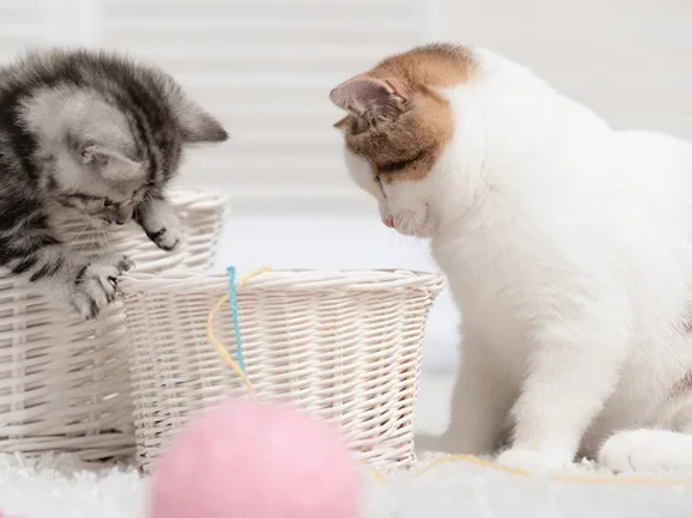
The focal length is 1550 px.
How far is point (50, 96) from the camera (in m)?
1.250
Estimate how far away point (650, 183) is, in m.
1.285
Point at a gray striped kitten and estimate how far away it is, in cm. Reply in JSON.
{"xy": [68, 162], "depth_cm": 122.1}
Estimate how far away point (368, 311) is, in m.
1.196
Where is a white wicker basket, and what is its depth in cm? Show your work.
Position in the image: (281, 349)
Edge pixels: (128, 346), (419, 355)
Span in the image = √((419 − 128)² + (355 − 346)²) = 291 px
Real span ≈ 22.2 cm
Depth = focal length × real span ÷ span in the image = 1550 × 22.2 ÷ 291 = 118.2 cm
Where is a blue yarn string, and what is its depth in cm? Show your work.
Position in the image: (236, 317)
Edge pixels: (230, 266), (243, 372)
Span in the image = √((243 − 230)² + (372 − 266)²) = 107 px
Real span ≈ 7.9 cm
Depth = focal length × real span ÷ span in the image = 1550 × 7.9 ÷ 107 = 114.4 cm
